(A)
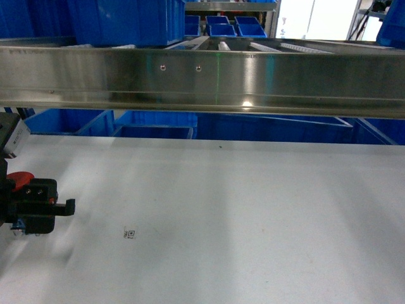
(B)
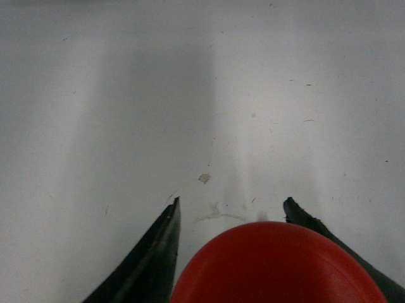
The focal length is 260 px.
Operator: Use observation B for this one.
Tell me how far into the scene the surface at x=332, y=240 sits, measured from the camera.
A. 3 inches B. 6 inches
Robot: A. 3 inches
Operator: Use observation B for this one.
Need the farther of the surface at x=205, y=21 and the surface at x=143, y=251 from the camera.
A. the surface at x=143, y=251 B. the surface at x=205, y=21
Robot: B. the surface at x=205, y=21
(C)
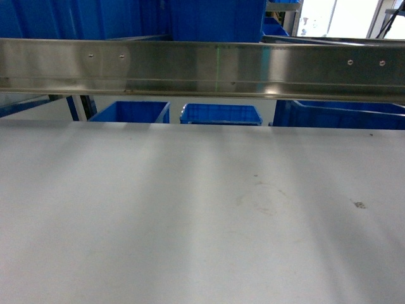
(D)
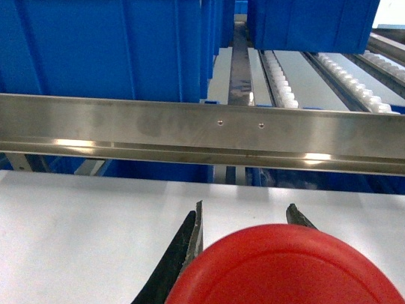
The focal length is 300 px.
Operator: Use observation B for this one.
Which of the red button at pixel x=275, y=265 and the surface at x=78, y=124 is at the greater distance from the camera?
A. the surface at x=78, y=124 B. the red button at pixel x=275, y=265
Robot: A. the surface at x=78, y=124
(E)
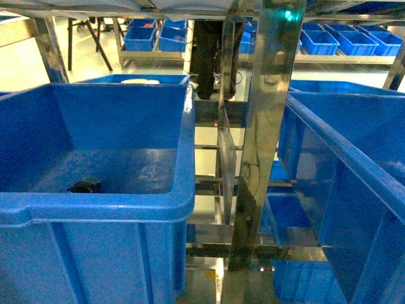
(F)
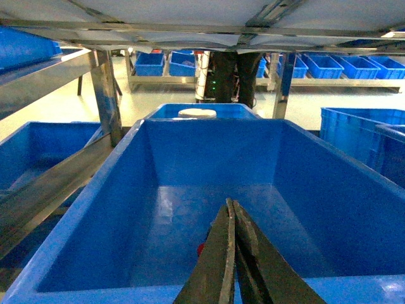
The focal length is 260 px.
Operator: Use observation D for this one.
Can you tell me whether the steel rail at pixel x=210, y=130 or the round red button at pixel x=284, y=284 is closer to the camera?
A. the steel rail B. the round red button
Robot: B. the round red button
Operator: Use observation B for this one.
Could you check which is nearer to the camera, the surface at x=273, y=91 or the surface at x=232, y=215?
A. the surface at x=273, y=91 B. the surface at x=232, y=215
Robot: B. the surface at x=232, y=215
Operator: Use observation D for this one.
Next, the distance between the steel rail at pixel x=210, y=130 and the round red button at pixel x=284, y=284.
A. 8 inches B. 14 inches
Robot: B. 14 inches
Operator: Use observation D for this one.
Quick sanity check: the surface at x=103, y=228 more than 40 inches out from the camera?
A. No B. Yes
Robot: A. No
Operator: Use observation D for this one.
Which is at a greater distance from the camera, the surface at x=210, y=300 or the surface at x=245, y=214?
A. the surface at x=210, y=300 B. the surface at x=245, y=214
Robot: B. the surface at x=245, y=214
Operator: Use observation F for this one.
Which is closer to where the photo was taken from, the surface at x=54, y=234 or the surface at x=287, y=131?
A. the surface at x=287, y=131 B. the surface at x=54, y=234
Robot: B. the surface at x=54, y=234
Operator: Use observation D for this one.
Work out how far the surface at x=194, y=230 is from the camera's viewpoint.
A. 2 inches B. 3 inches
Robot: B. 3 inches
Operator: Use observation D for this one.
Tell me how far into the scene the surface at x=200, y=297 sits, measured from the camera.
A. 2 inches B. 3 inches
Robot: B. 3 inches
